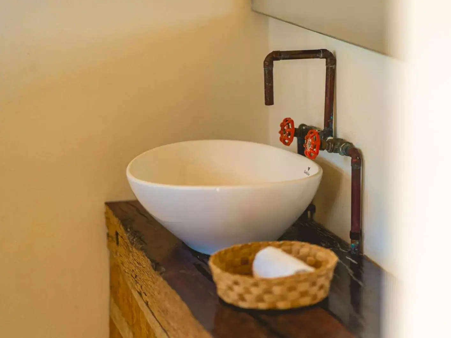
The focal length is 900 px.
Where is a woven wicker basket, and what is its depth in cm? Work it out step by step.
Location: (274, 288)
Opposite edges: (213, 278), (333, 275)
Span in pixels = √((333 - 213)² + (278 - 275)²) = 120 px
True span ≈ 21.3 cm
Distance from the camera = focal length · true span / span in pixels = 900 · 21.3 / 120 = 159.8 cm
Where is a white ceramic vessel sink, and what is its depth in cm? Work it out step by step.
Location: (223, 190)
Opposite edges: (131, 187), (315, 193)
Span in pixels = √((315 - 131)² + (193 - 187)²) = 184 px
True span ≈ 37.3 cm
Distance from the camera = focal length · true span / span in pixels = 900 · 37.3 / 184 = 182.4 cm
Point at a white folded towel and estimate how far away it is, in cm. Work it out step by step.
Location: (277, 264)
Opposite edges: (254, 262), (315, 268)
Span in pixels = √((315 - 254)² + (268 - 262)²) = 61 px
True span ≈ 11.0 cm
Distance from the camera = focal length · true span / span in pixels = 900 · 11.0 / 61 = 162.3 cm
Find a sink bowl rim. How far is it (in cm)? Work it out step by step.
Location: (224, 186)
Opposite edges: (126, 171), (322, 169)
Span in pixels = √((322 - 126)² + (171 - 169)²) = 196 px
True span ≈ 38.5 cm
Distance from the camera = focal length · true span / span in pixels = 900 · 38.5 / 196 = 176.8 cm
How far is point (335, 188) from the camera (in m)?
1.994
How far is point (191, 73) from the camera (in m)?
2.274
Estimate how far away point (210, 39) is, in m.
2.274
